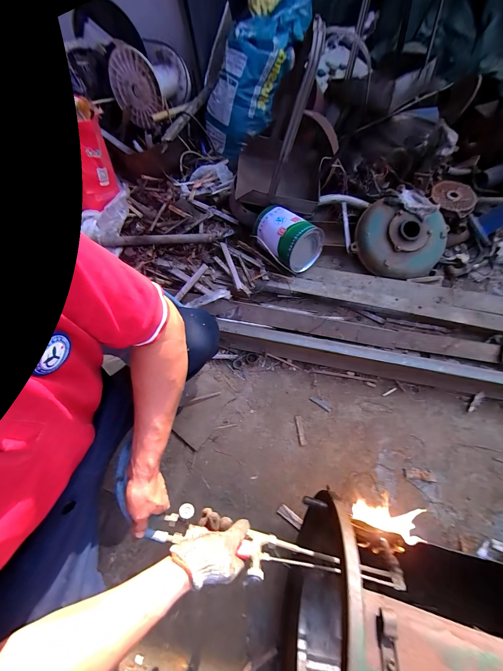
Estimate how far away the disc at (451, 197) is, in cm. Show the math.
Edges: (430, 192), (477, 202)
Actual size ≈ 18.6 cm
Size in pixels = √((477 - 430)² + (202 - 192)²) = 48 px
Focal length ≈ 250 px
Distance from the camera = focal length · actual size / size in pixels = 250 · 18.6 / 48 = 96.9 cm
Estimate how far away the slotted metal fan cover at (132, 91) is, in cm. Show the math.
Edges: (119, 40), (150, 131)
Actual size ≈ 38.1 cm
Size in pixels = √((150 - 119)² + (131 - 40)²) = 96 px
Distance from the camera = focal length · actual size / size in pixels = 250 · 38.1 / 96 = 99.2 cm
